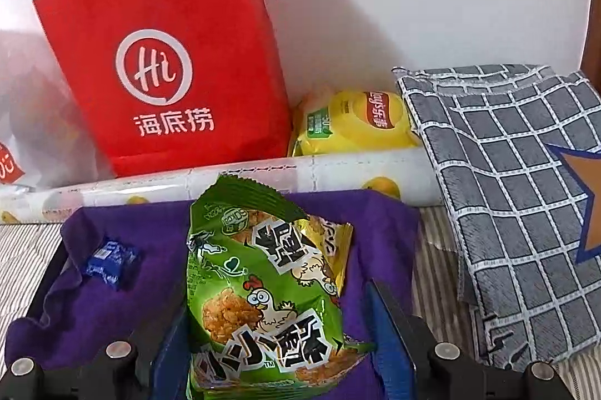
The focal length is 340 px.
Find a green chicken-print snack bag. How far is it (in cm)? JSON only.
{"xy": [265, 266], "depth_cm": 9.6}
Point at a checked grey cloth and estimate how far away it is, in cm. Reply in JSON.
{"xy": [490, 123], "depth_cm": 30.3}
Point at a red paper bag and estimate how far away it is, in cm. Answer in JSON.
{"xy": [163, 42], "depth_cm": 27.7}
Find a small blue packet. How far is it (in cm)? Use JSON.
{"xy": [114, 258], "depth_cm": 30.5}
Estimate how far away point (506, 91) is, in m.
0.316
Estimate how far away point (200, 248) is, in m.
0.096
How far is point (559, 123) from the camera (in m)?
0.278
